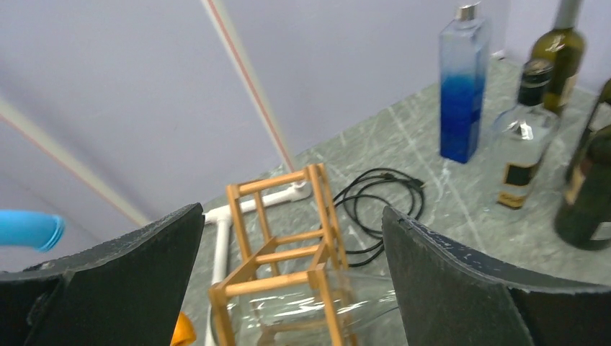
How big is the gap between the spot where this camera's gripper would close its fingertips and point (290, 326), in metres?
0.30

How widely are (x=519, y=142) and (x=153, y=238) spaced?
467 millimetres

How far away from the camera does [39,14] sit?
48.6cm

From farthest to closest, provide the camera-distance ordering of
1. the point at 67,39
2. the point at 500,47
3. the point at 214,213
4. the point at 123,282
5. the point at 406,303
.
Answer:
the point at 500,47
the point at 214,213
the point at 67,39
the point at 406,303
the point at 123,282

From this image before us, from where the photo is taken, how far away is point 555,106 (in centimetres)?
56.5

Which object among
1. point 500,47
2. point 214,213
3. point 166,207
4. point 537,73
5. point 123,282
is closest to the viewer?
point 123,282

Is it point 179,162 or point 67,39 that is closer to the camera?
point 67,39

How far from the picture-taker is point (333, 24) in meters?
0.66

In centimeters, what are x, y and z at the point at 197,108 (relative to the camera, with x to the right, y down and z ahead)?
(-22.9, -14.2, 66.1)

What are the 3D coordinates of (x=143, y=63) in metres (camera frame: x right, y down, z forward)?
(-0.302, -0.208, 0.576)

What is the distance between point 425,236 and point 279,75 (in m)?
0.64

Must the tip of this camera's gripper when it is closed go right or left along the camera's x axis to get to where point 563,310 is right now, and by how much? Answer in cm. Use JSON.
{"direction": "right", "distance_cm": 4.7}

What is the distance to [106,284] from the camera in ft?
0.25

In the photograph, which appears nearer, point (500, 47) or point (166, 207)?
point (166, 207)

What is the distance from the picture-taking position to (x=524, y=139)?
0.41 m

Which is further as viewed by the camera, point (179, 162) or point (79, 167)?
point (179, 162)

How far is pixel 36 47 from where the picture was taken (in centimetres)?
50.7

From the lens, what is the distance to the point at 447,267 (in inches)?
3.21

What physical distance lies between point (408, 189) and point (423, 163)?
8.3 centimetres

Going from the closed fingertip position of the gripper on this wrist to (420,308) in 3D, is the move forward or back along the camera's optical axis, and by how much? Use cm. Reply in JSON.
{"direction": "back", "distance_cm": 4.9}

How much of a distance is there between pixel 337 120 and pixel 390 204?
294 mm

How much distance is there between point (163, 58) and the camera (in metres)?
0.58

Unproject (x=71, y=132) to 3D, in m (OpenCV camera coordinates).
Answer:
(-0.452, -0.083, 0.597)

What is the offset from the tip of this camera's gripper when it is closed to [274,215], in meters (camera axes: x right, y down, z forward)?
(-0.062, 0.074, 0.551)

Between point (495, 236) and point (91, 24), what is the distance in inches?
30.23

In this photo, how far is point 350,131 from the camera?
0.82 metres

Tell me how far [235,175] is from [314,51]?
1.161 feet
